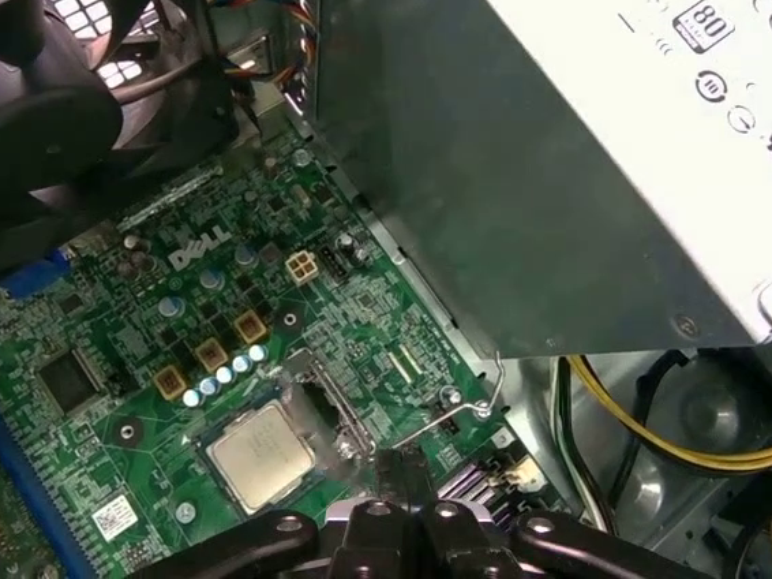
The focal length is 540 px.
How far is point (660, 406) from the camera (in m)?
0.24
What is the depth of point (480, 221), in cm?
15.8
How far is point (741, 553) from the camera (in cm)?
20.8
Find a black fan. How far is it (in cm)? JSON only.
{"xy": [40, 149], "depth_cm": 12.8}
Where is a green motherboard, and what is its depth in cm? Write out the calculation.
Position in the image: (250, 275)
Opposite edges: (44, 487), (376, 240)
Apparent span = sqrt((376 - 44)**2 + (487 - 240)**2) = 414 px
True span ~ 16.0 cm
Distance from the camera = focal length * true span / apparent span = 540 * 16.0 / 414 = 20.9 cm
